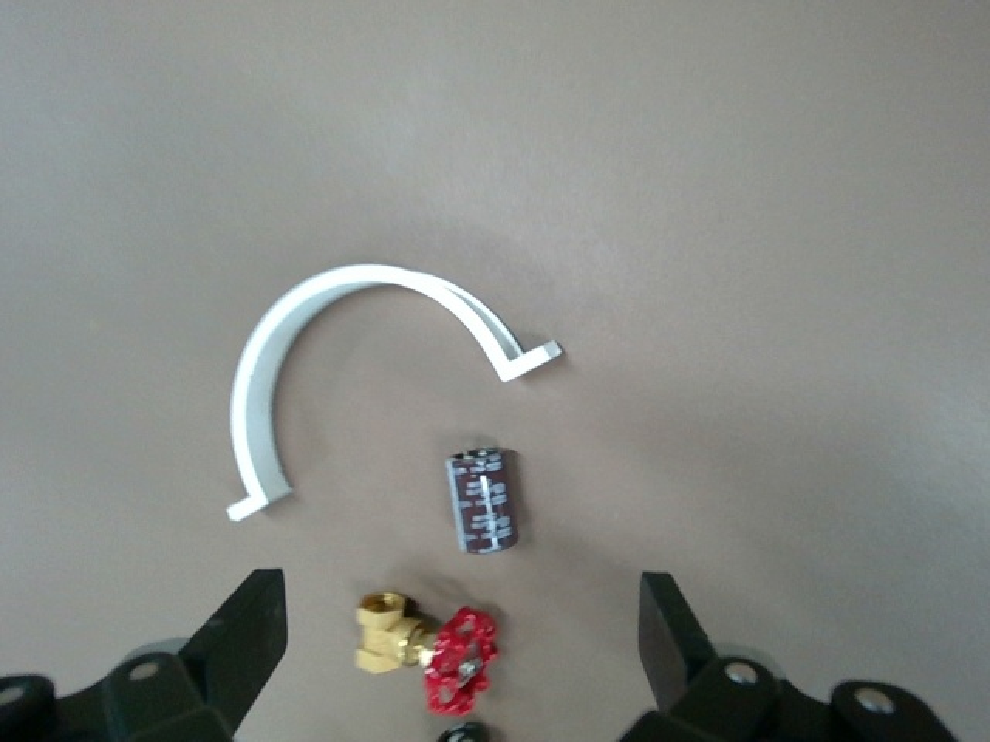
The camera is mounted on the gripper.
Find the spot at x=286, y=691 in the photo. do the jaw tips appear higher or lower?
Higher.

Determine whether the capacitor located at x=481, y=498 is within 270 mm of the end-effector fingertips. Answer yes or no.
Yes.

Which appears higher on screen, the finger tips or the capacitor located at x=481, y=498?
The capacitor located at x=481, y=498.

